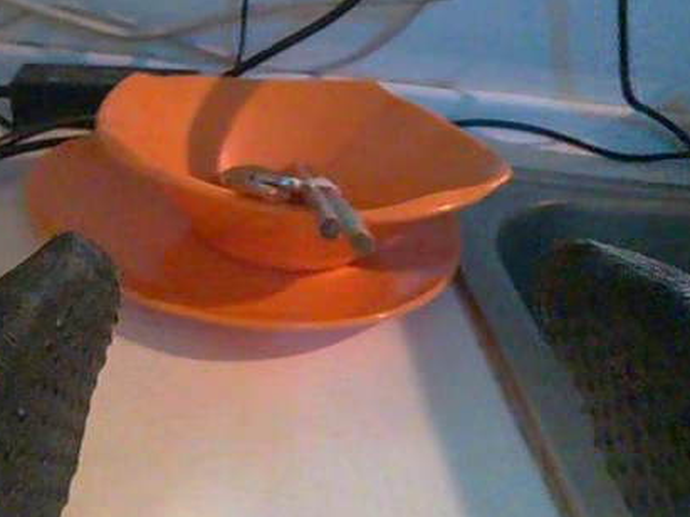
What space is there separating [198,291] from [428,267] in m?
0.111

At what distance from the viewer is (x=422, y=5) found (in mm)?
488

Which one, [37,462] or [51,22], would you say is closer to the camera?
[37,462]

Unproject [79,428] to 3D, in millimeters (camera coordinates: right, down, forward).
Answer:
(-34, 22, 85)

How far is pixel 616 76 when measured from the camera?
0.526 metres

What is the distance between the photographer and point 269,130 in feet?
1.276

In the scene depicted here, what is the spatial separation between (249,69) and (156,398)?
0.288 meters

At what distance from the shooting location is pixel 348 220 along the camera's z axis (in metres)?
0.205

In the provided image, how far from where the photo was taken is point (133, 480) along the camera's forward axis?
0.208m

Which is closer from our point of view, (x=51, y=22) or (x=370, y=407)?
(x=370, y=407)

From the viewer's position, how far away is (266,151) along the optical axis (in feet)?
1.265

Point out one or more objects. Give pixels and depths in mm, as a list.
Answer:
- orange plate [239,284]: 295 mm

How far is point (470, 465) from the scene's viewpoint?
9.38 inches

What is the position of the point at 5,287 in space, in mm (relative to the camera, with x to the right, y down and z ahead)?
(-39, 3, 75)

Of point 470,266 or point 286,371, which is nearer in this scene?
point 286,371

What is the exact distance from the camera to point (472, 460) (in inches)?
9.48

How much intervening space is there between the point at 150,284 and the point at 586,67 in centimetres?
38.9

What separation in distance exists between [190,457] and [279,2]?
347 mm
